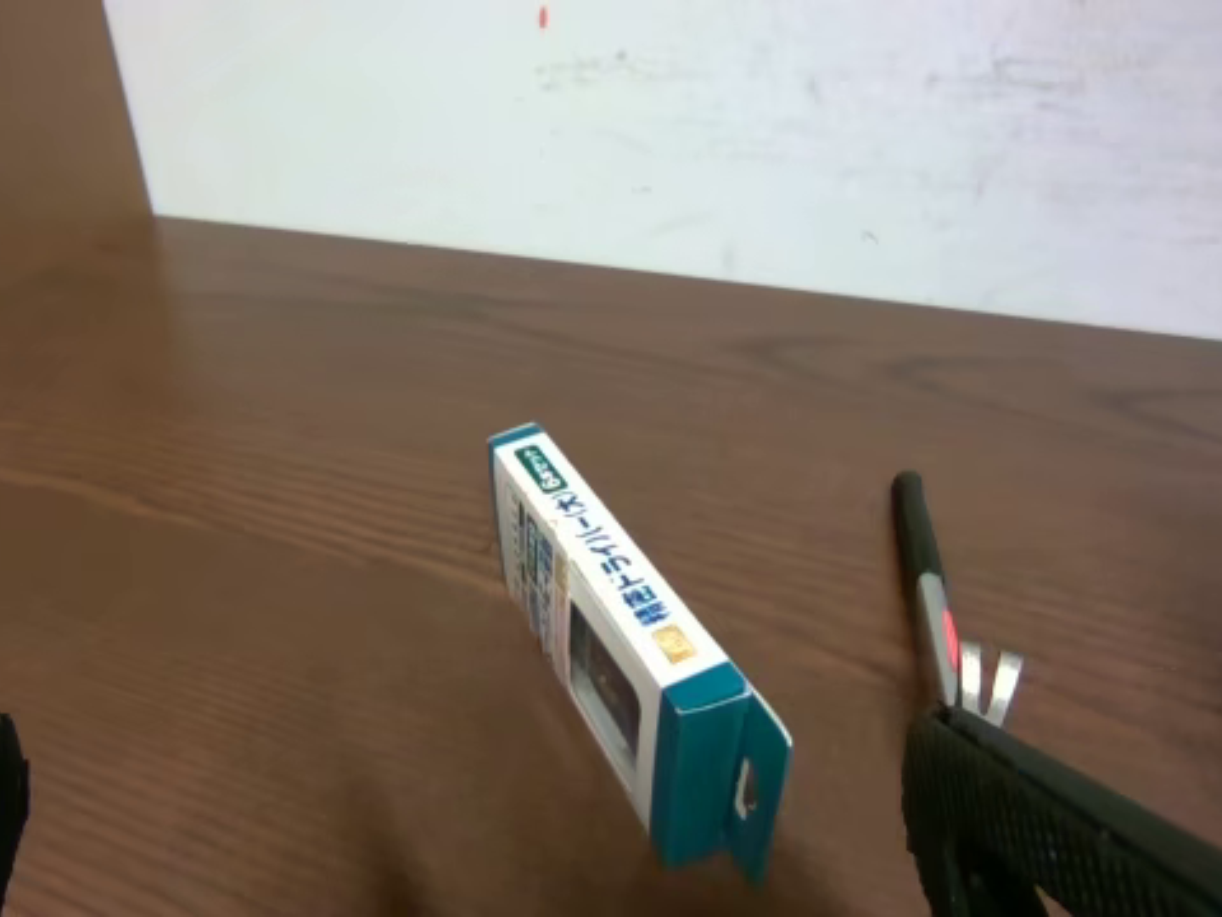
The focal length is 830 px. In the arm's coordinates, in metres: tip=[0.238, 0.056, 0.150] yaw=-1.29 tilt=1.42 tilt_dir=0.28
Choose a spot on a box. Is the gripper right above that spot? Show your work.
Box: at (688, 729)
Spot straight below the gripper: below the picture
Offset right in the picture ≈ 0.049 m
Offset up in the picture ≈ 0.073 m
Picture right, in the arm's axes = (cos(yaw), sin(yaw)) = (cos(-1.29), sin(-1.29)) = (0.277, -0.961)
Picture up, in the arm's axes = (-sin(yaw), cos(yaw)) = (0.961, 0.277)
Move = offset right * picture right + offset up * picture up = 0.049 * (0.277, -0.961) + 0.073 * (0.961, 0.277) = (0.084, -0.027) m
Goal = tip + move = (0.238, 0.056) + (0.084, -0.027) = (0.322, 0.029) m
Distance to move = sqrt(0.084^2 + (-0.027)^2) = 0.088 m
Lined up (within 0.02 m)? 0.088 >= 0.02, so no
